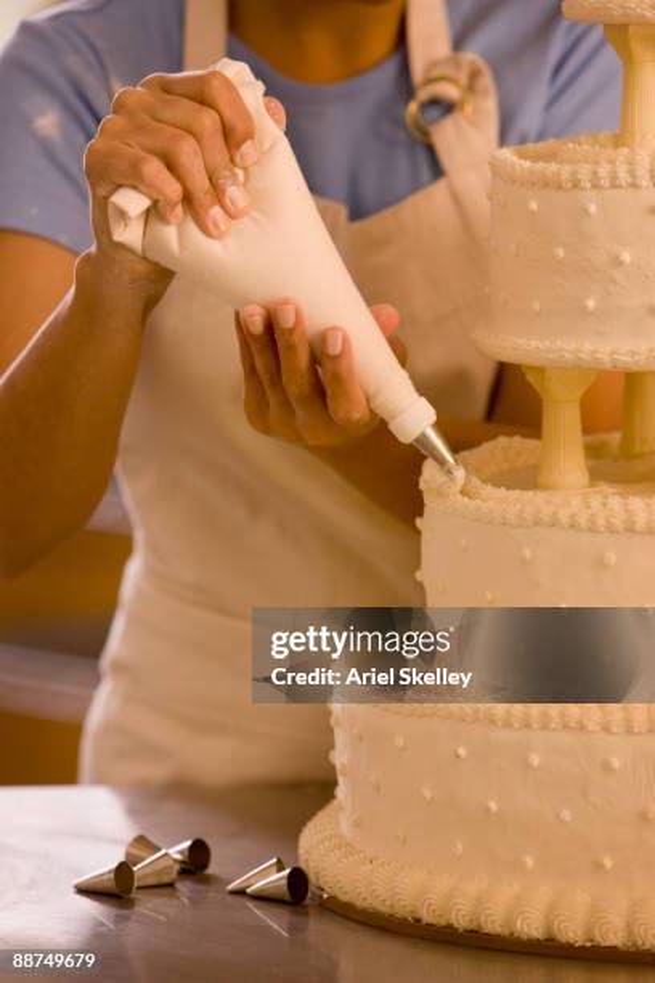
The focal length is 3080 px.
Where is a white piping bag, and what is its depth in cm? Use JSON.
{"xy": [283, 267], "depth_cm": 187.0}
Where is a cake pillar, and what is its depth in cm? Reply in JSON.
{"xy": [561, 424], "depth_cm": 192.8}
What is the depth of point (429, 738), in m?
1.912
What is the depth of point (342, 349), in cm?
187.4
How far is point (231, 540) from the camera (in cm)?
235.4
